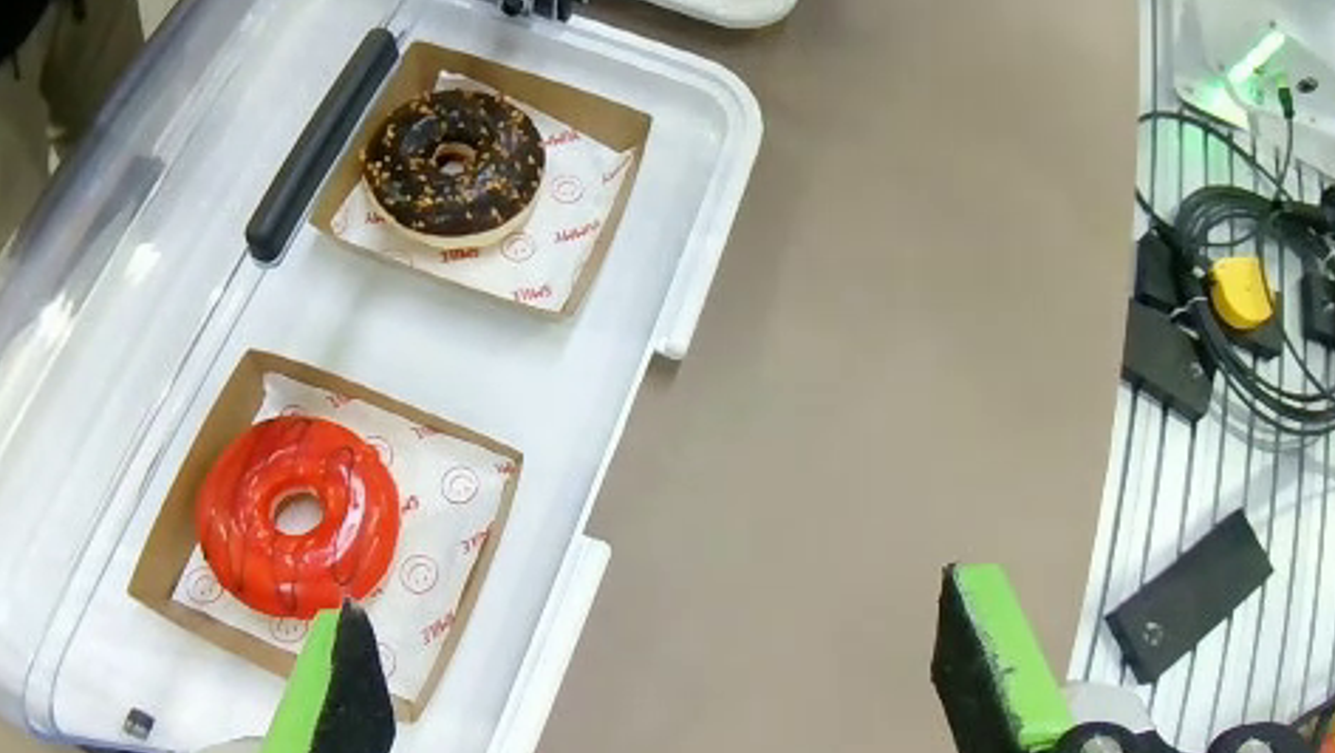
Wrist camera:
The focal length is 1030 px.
[INFO] range to the chocolate donut seen at (451,165) (cm): 51.8
[INFO] range to the red donut seen at (281,573) (cm): 41.9
[INFO] range to the cardboard box seen at (238,403) (cm): 46.4
